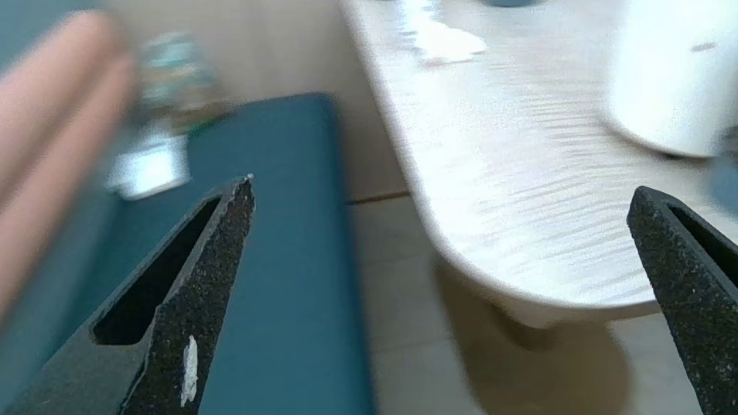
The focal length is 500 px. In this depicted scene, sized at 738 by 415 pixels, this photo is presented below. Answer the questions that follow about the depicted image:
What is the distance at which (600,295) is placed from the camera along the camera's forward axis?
0.423m

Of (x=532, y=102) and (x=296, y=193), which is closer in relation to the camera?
(x=532, y=102)

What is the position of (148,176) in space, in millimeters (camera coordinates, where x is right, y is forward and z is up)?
(-488, 1142, 69)

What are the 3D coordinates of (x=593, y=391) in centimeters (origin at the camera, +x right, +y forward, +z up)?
(50.0, 108.7, -40.9)

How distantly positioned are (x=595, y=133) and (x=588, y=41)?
0.309m

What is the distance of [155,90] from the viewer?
4.113 ft

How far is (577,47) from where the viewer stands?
830 mm

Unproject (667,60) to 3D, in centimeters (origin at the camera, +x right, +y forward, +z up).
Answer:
(31.3, 51.1, 15.4)

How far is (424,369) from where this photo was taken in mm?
1193

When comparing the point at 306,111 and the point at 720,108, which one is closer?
the point at 720,108

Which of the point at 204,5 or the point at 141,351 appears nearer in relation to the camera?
the point at 141,351

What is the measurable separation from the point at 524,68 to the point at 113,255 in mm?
808

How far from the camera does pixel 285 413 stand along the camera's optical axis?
667 millimetres

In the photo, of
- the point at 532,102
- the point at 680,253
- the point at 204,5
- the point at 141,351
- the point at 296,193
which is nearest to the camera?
the point at 141,351

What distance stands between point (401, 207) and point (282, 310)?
0.905m

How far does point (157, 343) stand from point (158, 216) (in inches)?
40.90

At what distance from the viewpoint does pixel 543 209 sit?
0.518m

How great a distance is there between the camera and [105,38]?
3.743 feet

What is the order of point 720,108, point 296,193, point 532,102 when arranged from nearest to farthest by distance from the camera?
1. point 720,108
2. point 532,102
3. point 296,193

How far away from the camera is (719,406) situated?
8.7 centimetres

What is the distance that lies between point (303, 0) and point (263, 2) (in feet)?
0.345

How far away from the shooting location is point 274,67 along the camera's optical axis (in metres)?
1.443

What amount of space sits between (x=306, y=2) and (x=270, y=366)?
3.279 ft
